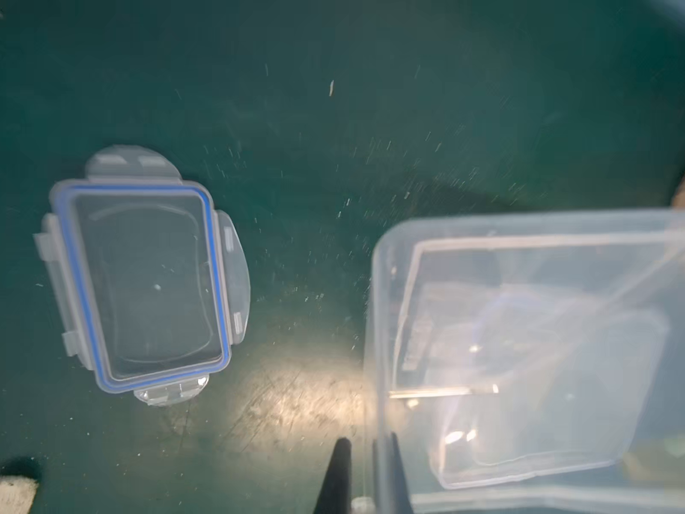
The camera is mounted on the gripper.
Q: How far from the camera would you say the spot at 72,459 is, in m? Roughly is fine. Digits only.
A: 0.22
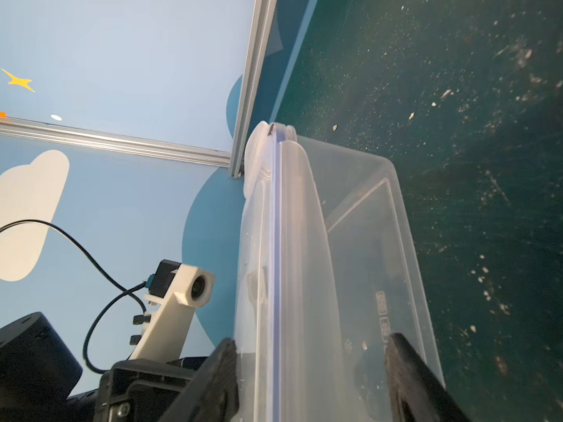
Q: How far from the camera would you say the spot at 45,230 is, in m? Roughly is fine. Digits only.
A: 0.68
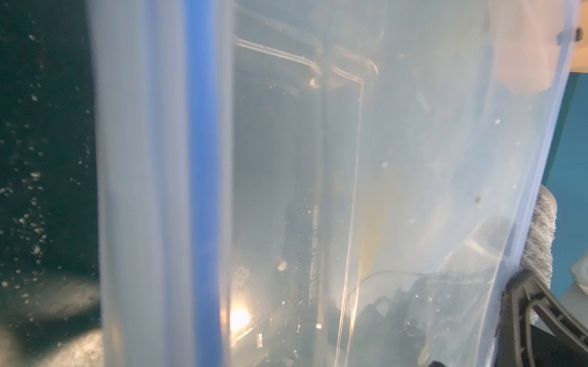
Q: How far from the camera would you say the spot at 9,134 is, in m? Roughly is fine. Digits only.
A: 0.08
